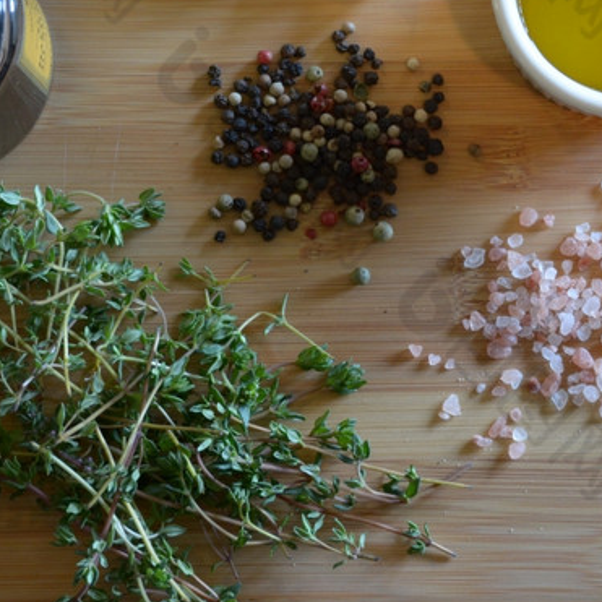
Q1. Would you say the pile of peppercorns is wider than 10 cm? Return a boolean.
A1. false

